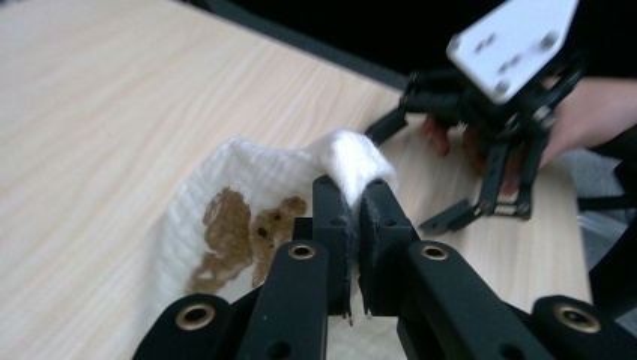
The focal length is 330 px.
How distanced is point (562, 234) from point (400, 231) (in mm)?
279

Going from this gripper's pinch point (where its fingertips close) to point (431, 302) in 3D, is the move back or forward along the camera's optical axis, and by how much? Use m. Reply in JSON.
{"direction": "back", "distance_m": 0.054}

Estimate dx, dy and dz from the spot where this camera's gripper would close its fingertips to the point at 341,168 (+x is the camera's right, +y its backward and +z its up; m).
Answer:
(-0.002, 0.003, 0.011)

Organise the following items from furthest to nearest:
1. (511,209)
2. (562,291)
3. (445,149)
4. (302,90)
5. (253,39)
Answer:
(253,39) → (302,90) → (445,149) → (562,291) → (511,209)

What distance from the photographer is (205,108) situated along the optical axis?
0.967ft

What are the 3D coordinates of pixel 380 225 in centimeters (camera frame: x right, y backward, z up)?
(1.5, -8.0, -1.1)

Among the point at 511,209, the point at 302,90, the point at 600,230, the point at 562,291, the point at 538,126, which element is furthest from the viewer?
the point at 600,230

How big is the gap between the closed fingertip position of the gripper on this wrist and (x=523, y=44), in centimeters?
14.8

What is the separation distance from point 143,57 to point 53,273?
22.4 centimetres

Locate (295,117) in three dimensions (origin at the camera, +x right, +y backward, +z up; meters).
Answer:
(-0.022, -0.310, 0.059)

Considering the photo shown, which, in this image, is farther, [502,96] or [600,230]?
[600,230]

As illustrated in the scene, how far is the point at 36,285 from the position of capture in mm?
184

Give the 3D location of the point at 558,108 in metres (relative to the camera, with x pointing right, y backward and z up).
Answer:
(0.177, -0.238, 0.053)

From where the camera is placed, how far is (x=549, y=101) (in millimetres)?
183

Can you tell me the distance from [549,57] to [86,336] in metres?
0.290

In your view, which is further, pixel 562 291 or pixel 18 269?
pixel 562 291

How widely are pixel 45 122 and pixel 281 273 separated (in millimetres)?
288

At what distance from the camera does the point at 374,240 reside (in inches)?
3.14

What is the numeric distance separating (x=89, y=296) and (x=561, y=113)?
13.18 inches

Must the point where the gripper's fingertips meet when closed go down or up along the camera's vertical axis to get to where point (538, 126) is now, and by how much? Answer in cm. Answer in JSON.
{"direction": "up", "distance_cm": 4.1}

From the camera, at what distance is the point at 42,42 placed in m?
0.310

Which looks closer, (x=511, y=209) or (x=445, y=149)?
(x=511, y=209)

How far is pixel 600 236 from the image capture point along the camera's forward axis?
1.334m

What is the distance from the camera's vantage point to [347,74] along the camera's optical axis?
1.221 feet

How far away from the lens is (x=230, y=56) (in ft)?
1.156

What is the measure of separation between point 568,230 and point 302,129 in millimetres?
252

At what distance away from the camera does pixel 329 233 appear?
81 mm
